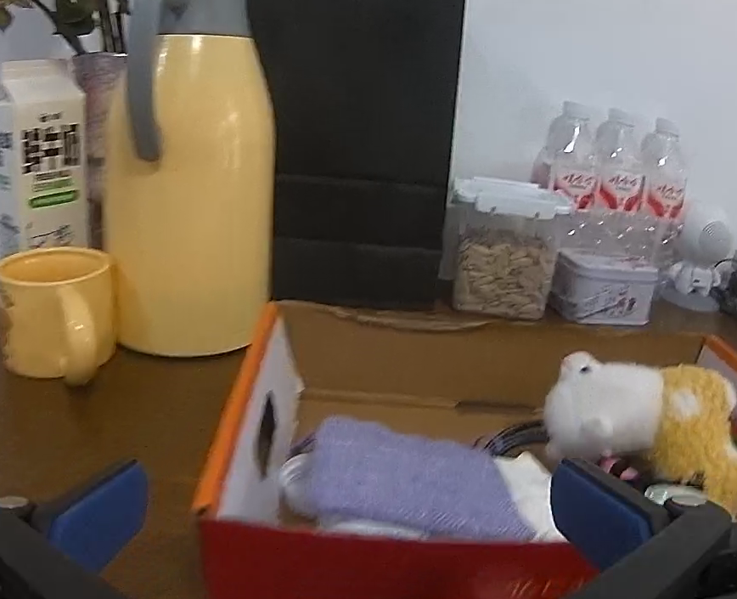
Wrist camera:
How far are pixel (x=693, y=98) and the yellow mug near (x=54, y=313) from each other? roughly 76.4 cm
Point to the milk carton, then give the depth in centimetres. (x=42, y=165), 50.7 cm
what is distance of the small tin to the camera Estimated at 64.6 cm.
